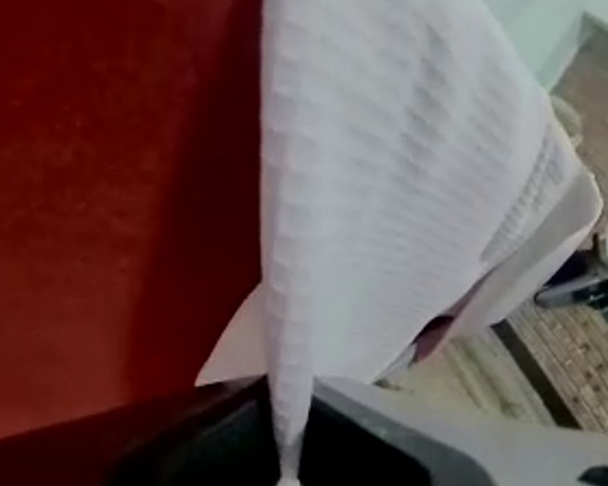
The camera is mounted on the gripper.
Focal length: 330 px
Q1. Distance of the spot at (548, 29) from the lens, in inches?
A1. It's 42.6 inches away.

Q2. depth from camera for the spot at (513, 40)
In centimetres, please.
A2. It's about 118.8 centimetres away.

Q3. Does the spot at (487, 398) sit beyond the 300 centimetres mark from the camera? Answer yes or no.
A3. No

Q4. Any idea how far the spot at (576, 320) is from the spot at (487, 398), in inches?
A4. The distance is about 22.2 inches.

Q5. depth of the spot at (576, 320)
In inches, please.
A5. 49.2 inches.

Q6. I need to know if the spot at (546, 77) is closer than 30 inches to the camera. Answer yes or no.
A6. No

